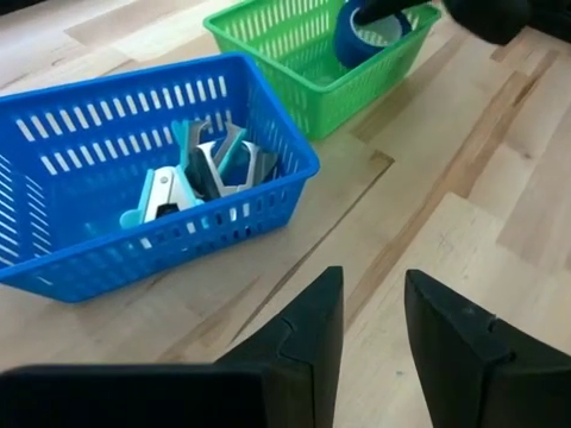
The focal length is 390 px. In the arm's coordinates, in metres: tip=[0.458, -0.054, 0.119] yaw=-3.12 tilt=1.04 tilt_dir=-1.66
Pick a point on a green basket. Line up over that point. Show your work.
Green basket: at (280, 30)
Where the gripper would land: (322, 386)
Error right in the image ≈ -0.049 m
Error up in the image ≈ 0.267 m
Image right, in the arm's axes = (cos(yaw), sin(yaw)) = (cos(-3.12), sin(-3.12)) = (-1.000, -0.022)
Image up, in the arm's axes = (-sin(yaw), cos(yaw)) = (0.022, -1.000)
Move = error right × image right + error up × image up = -0.049 × (-1.000, -0.022) + 0.267 × (0.022, -1.000) = (0.055, -0.266) m
New position = tip + move = (0.458, -0.054) + (0.055, -0.266) = (0.513, -0.320) m
Distance to move = √(0.055² + (-0.266)²) = 0.272 m
Lined up already (within 0.02 m)? 0.272 ≥ 0.02, so no
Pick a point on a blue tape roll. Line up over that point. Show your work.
Blue tape roll: at (353, 49)
Where the gripper would land: (322, 386)
Error right in the image ≈ 0.010 m
Error up in the image ≈ 0.237 m
Image right, in the arm's axes = (cos(yaw), sin(yaw)) = (cos(-3.12), sin(-3.12)) = (-1.000, -0.022)
Image up, in the arm's axes = (-sin(yaw), cos(yaw)) = (0.022, -1.000)
Move = error right × image right + error up × image up = 0.010 × (-1.000, -0.022) + 0.237 × (0.022, -1.000) = (-0.005, -0.237) m
New position = tip + move = (0.458, -0.054) + (-0.005, -0.237) = (0.453, -0.291) m
Distance to move = √((-0.005)² + (-0.237)²) = 0.237 m
Lined up already (within 0.02 m)? 0.237 ≥ 0.02, so no
